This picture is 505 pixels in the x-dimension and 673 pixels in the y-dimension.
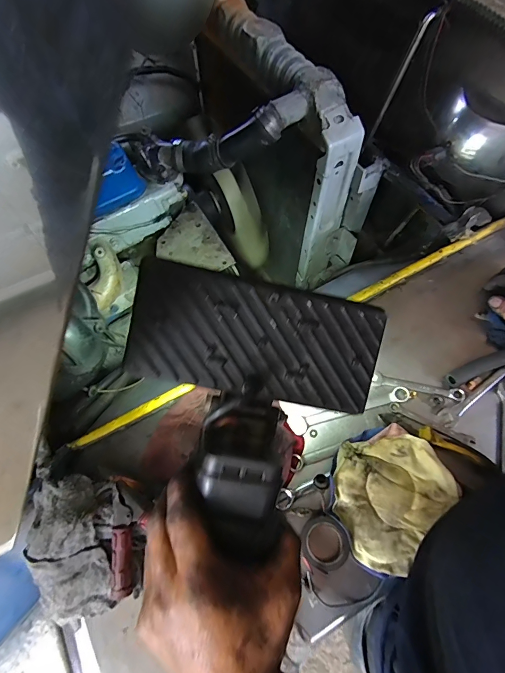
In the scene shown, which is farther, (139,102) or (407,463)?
(139,102)

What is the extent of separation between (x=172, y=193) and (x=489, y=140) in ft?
1.898

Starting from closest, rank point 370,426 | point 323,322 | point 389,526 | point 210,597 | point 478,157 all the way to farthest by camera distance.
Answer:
point 210,597
point 323,322
point 389,526
point 370,426
point 478,157

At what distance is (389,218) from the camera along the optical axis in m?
0.954

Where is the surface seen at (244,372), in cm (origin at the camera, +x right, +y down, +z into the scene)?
(-0.7, 3.0, 30.0)

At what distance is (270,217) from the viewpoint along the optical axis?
0.966 meters

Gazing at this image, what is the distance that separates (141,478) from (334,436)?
25.2cm

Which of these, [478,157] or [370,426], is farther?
[478,157]

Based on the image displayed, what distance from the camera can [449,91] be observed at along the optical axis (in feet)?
2.104

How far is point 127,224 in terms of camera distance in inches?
29.28

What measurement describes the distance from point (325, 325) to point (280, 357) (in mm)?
47

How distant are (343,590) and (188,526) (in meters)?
0.278

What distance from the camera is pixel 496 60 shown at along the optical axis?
554 mm

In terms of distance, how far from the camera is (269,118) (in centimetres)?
60.2

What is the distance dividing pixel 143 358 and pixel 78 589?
0.983 feet

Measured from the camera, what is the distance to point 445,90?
25.36 inches

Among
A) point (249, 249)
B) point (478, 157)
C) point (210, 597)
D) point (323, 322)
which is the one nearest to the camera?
point (210, 597)

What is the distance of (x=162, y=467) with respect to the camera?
451 millimetres

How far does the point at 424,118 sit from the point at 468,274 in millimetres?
307

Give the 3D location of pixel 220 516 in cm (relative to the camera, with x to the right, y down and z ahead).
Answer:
(-2.3, 13.0, 25.7)

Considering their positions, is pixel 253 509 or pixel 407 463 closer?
pixel 253 509

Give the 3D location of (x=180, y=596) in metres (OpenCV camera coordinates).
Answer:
(-0.044, 0.159, 0.220)

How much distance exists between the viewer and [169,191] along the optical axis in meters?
0.739
